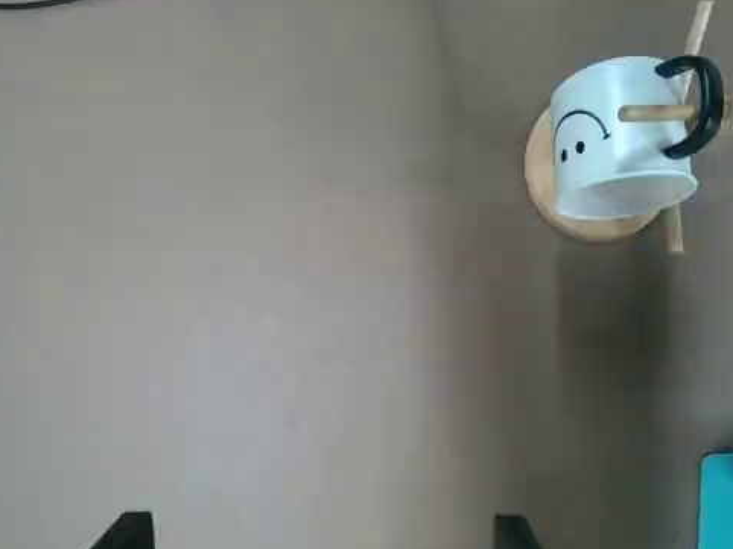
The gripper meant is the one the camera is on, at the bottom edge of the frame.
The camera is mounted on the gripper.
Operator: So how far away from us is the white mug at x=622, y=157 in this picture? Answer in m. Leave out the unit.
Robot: 0.38
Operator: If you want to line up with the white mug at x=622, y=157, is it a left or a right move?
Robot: right
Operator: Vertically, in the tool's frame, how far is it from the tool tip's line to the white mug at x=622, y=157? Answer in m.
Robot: up: 0.13
